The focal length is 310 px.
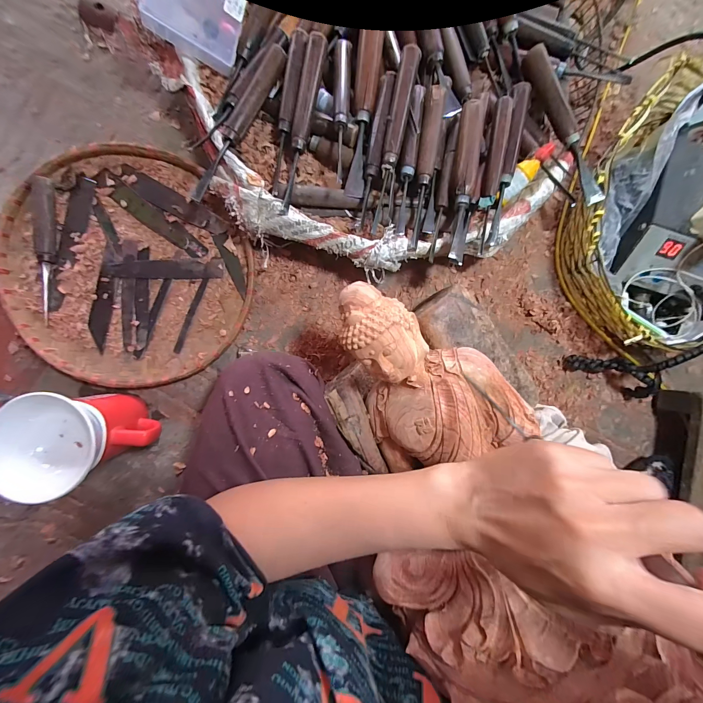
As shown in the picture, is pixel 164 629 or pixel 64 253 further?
pixel 64 253

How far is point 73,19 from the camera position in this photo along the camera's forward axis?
381 mm

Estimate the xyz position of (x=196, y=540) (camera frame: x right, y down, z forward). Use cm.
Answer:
(-9.9, 12.1, 19.6)

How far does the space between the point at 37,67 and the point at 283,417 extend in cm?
52.7

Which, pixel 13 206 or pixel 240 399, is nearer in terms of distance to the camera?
pixel 240 399

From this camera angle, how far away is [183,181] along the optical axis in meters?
0.40

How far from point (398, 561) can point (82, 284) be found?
0.49m

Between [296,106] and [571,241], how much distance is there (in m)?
0.38

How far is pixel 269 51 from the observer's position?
1.065 feet

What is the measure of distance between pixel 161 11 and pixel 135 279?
0.903 ft

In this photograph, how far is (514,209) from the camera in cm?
35.7

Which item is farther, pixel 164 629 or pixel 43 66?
pixel 43 66

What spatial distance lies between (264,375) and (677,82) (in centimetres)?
58.6

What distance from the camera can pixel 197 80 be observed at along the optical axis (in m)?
0.34

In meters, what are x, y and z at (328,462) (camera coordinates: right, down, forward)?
(-0.023, 0.109, 0.301)

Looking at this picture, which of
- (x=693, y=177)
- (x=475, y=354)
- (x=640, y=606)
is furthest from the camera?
(x=693, y=177)

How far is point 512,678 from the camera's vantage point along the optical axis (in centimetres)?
20.8

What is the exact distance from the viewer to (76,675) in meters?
0.13

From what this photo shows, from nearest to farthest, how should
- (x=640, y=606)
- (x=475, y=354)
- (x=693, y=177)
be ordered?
(x=640, y=606) → (x=475, y=354) → (x=693, y=177)

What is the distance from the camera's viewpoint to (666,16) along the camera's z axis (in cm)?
43.5

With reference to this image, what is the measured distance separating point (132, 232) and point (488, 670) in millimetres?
568

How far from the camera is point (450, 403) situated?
0.27 m

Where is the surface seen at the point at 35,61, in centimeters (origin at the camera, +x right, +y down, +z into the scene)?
(-38.5, -35.4, 37.5)
